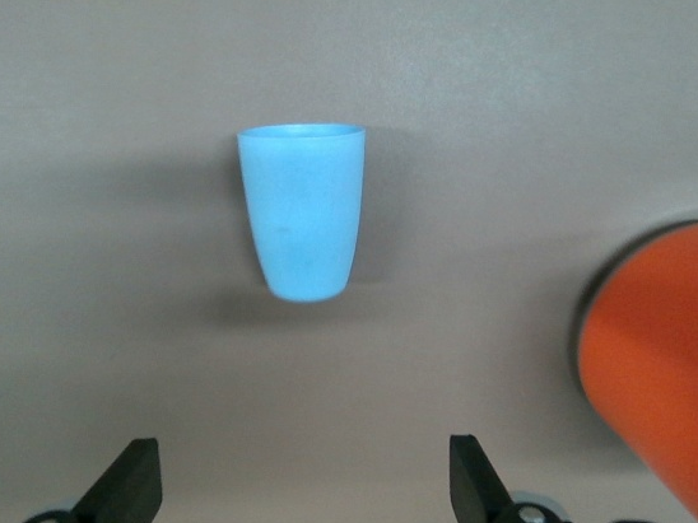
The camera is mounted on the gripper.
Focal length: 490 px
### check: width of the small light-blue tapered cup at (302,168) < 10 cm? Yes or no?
yes

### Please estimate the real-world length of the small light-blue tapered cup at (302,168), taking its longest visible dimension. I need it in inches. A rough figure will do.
5 in

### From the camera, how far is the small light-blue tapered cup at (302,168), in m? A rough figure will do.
0.27 m

